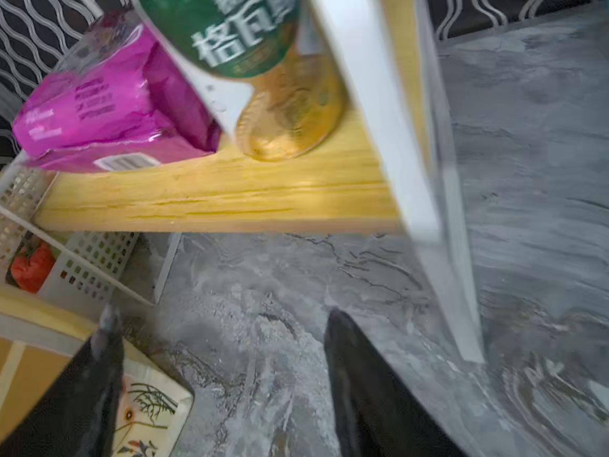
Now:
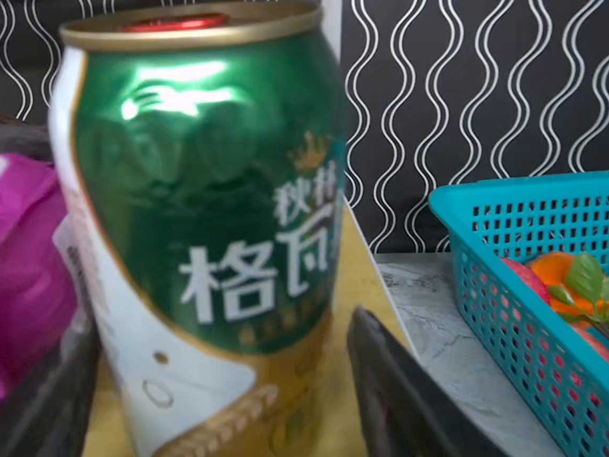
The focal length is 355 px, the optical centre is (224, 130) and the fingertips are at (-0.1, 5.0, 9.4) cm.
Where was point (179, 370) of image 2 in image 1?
[219, 92]
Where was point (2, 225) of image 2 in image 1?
[145, 55]
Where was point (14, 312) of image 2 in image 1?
[165, 91]
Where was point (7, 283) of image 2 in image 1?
[156, 79]
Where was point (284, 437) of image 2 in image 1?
[286, 119]
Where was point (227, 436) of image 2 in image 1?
[254, 120]
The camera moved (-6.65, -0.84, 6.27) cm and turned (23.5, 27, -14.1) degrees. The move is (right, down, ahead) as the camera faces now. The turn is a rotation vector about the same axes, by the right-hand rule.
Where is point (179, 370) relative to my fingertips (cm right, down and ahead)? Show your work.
Same point in image 1: (219, 92)
Lens distortion: small
Without the rotation = (219, 92) rotated by (-23.5, -27, 14.1) degrees = (23, 223)
Disparity in x = 23 - 179 = -156 px
Pixels from centre = 23 - 224 = -201 px
Depth = (focal length * move right - pixels from centre * move ahead) / disparity = (355 * (-6.65) - (-201) * 6.27) / (-156) = (-2360.75 - (-1260.27)) / (-156) = -1100.48 / (-156) = 7.1 cm
Right of the camera: about -0.9 cm
Down from the camera: about 4.5 cm
Offset = (right, down, depth) - fingertips = (-0.9, 4.5, 7.1) - (-0.1, 5.0, 9.4) = (-0.8, -0.5, -2.3) cm
Between the fingers? maybe
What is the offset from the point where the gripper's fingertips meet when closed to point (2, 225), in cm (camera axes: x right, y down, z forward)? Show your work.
Same point in image 1: (145, 55)
Lens distortion: small, but non-square pixels can throw off triangulation
Depth by eye: about 9.2 cm
Right of the camera: about -5.8 cm
Down from the camera: about 2.3 cm
Offset = (right, down, depth) - fingertips = (-5.8, 2.3, 9.2) - (-0.1, 5.0, 9.4) = (-5.7, -2.7, -0.2) cm
Between the fingers? no
